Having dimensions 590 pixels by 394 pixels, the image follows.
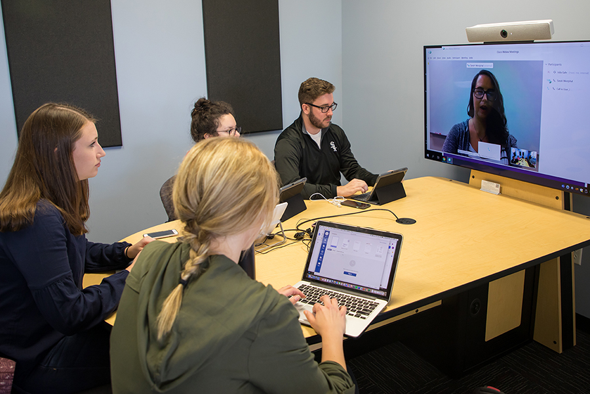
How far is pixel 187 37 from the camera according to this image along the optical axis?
3.29 meters

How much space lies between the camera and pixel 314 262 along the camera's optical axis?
1590 mm

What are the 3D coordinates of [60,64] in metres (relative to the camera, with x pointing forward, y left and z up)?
(2.87, 1.46, 0.83)

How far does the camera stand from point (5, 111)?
108 inches

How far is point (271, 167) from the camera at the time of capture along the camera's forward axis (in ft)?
3.33

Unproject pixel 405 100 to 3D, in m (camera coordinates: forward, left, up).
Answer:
(3.48, -0.84, 0.73)

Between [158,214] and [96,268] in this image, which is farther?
[158,214]

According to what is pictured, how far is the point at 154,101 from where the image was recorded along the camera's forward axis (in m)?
3.23

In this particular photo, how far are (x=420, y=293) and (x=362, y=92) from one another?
8.78ft

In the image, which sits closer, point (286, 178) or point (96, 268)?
point (96, 268)

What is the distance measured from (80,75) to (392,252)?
2.42 metres

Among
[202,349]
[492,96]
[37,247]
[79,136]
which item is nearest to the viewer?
[202,349]

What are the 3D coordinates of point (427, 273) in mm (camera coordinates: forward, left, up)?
(1663, -480, -276)

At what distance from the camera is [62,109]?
5.09 feet

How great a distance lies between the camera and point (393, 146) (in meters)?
3.70

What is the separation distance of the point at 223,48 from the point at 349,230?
93.3 inches

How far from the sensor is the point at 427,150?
301 centimetres

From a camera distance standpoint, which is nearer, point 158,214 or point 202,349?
point 202,349

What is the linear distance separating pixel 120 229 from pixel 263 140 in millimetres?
1314

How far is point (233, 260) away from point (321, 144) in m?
2.20

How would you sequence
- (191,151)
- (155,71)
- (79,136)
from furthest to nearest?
1. (155,71)
2. (79,136)
3. (191,151)

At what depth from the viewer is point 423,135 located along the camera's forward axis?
11.2 ft

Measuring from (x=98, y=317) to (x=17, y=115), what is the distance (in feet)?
6.39
